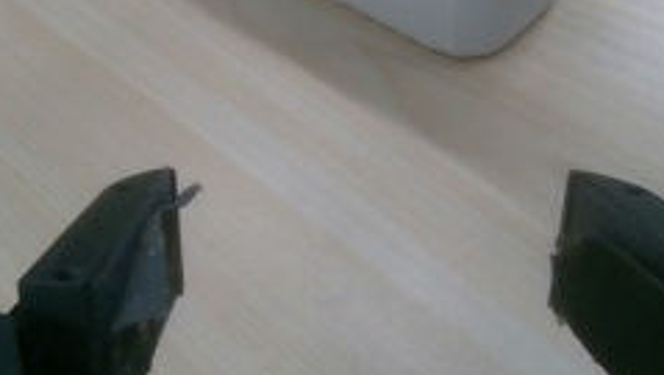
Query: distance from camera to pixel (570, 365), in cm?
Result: 16.5 cm
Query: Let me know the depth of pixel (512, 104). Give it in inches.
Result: 8.4 in
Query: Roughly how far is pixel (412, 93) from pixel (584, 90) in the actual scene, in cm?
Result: 6.0 cm
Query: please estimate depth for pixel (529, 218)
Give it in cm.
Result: 18.9 cm
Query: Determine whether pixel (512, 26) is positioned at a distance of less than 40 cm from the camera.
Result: Yes
